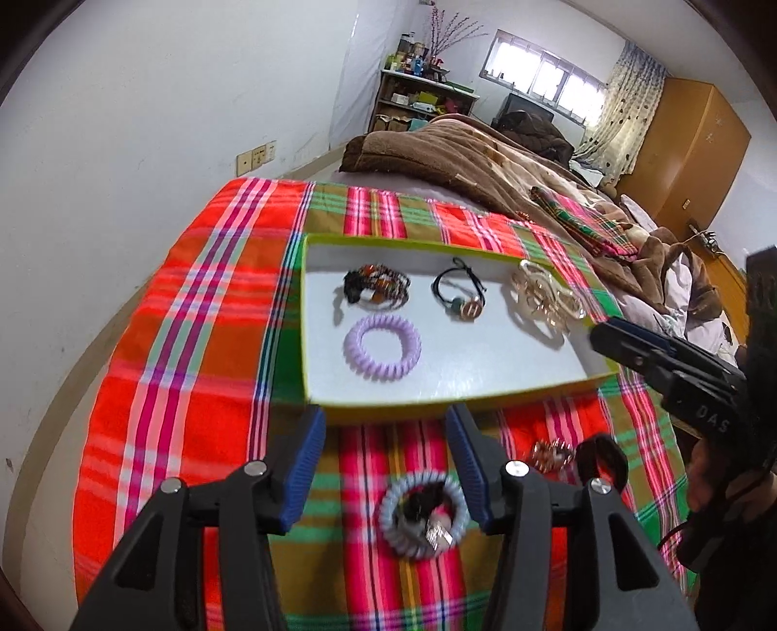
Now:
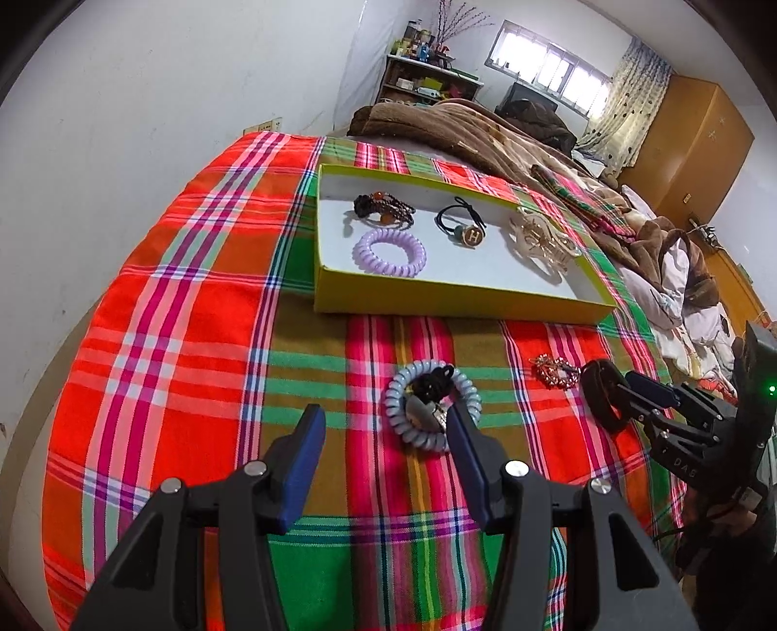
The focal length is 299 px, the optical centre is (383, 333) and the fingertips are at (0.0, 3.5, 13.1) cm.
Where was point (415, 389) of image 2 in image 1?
[406, 510]
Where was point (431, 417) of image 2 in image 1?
[420, 537]
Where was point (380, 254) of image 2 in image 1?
[372, 351]
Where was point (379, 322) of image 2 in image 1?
[371, 429]
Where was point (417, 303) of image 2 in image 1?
[410, 412]
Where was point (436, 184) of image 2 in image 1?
[433, 246]
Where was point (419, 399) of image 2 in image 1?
[409, 522]
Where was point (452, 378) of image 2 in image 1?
[444, 489]
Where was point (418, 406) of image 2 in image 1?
[408, 529]
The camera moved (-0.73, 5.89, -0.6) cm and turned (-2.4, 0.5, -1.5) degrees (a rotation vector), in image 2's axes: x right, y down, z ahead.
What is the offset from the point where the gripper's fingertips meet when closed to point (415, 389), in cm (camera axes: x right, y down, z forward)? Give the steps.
Same point in image 1: (406, 510)
Lens distortion: too large to triangulate
Estimated depth ≈ 14.5 cm
Right of the camera = (x − centre x) × depth / focal length = (415 − 383) × 14.5 / 299 = 1.6 cm
Down from the camera = (y − centre y) × depth / focal length = (389 − 333) × 14.5 / 299 = 2.7 cm
Offset = (right, down, depth) − fingertips = (1.6, 2.7, 14.5) − (0.0, 3.5, 13.1) = (1.6, -0.8, 1.4) cm
Would the fingertips close on that exact spot? no
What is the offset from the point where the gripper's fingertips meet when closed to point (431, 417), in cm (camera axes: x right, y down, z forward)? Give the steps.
Same point in image 1: (420, 537)
Lens distortion: too large to triangulate
Estimated depth ≈ 13.5 cm
Right of the camera ≈ 2.3 cm
Down from the camera ≈ 3.9 cm
Offset = (right, down, depth) − fingertips = (2.3, 3.9, 13.5) − (0.0, 3.5, 13.1) = (2.3, 0.4, 0.4) cm
Would the fingertips close on that exact spot? maybe
